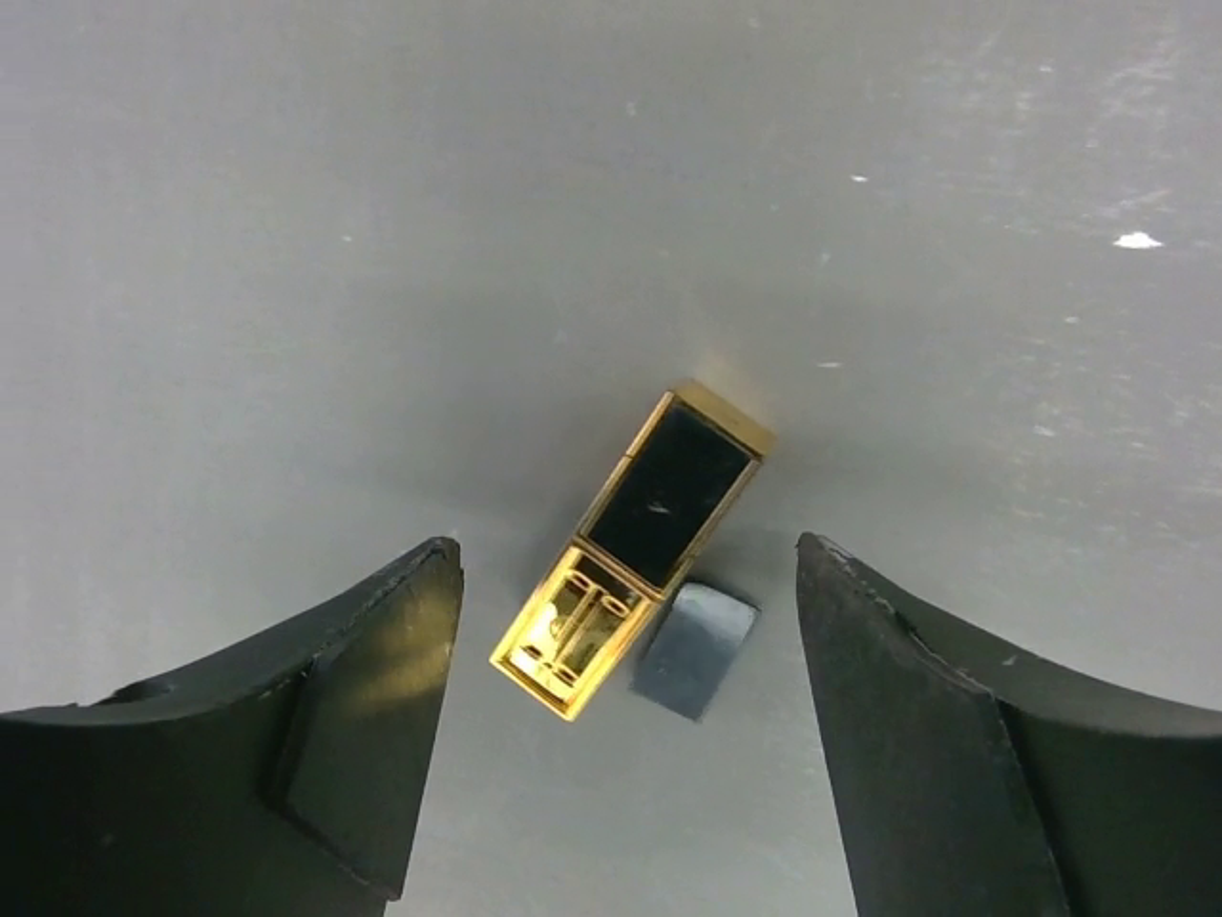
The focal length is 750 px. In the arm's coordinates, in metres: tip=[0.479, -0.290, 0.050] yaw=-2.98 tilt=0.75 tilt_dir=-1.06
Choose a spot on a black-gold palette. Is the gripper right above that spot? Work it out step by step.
Black-gold palette: pixel (640, 545)
Where the gripper would land: (639, 543)
Offset right in the picture: about 0.000 m
Offset up in the picture: about -0.001 m
Picture right, in the arm's axes = (cos(yaw), sin(yaw)) = (cos(-2.98), sin(-2.98)) = (-0.987, -0.161)
Picture up, in the arm's axes = (-sin(yaw), cos(yaw)) = (0.161, -0.987)
Move = offset right * picture right + offset up * picture up = 0.000 * (-0.987, -0.161) + (-0.001) * (0.161, -0.987) = (0.000, 0.001) m
New position = tip + move = (0.479, -0.290) + (0.000, 0.001) = (0.479, -0.289) m
Distance to move = sqrt(0.000^2 + 0.001^2) = 0.001 m
Lined up (within 0.02 m)? 0.001 < 0.02, so yes
